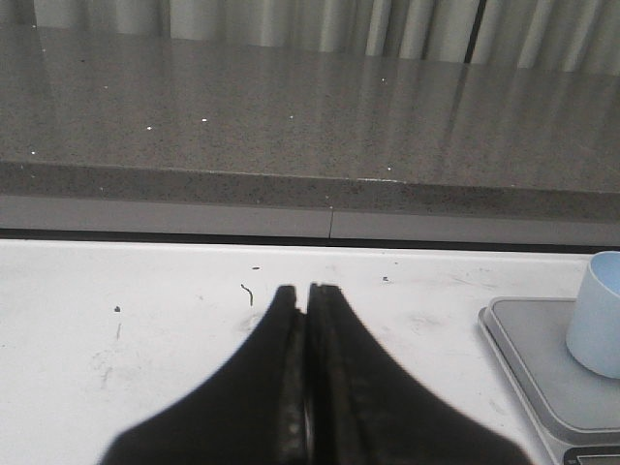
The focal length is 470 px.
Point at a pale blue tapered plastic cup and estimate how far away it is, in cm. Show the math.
Location: (600, 312)
Endpoints: (592, 255), (592, 371)
Apparent span = 371 − 255 = 116 px
Real span ≈ 9.5 cm
Distance from the camera = focal length × real span / apparent span = 470 × 9.5 / 116 = 38.5 cm
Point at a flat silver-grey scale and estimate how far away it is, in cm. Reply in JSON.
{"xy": [542, 372], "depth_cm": 38.8}
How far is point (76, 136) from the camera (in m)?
0.557
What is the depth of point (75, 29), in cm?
100.5
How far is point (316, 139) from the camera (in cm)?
61.6
